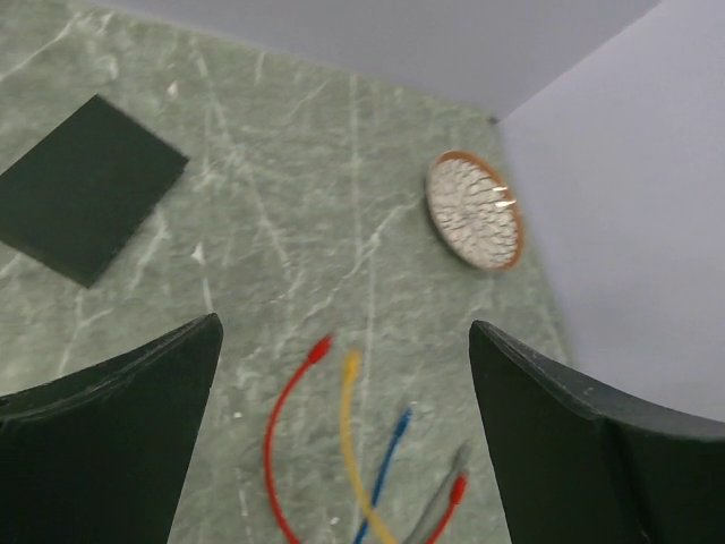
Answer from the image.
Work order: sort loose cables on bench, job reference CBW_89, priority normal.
Prompt: Work out which of pixel (380, 372) and pixel (568, 76) is closer to the camera.
Response: pixel (380, 372)

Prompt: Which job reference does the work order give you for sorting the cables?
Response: The job reference is CBW_89.

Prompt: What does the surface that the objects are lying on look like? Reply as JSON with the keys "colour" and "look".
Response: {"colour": "grey-green", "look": "marbled"}

Prompt: Which of pixel (192, 339) and pixel (31, 356) is the camera farther from?
Response: pixel (31, 356)

Prompt: Looking at this photo, is the flat black box seen at (92, 187) farther from the camera than pixel (93, 375)? (yes/no)
Response: yes

Prompt: Give the depth of pixel (171, 87) relative to the camera. I need it in centimetres.
Response: 48.9

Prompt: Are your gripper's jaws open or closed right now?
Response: They are open, with a clear gap between them.

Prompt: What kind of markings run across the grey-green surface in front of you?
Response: pale, marble-like veins

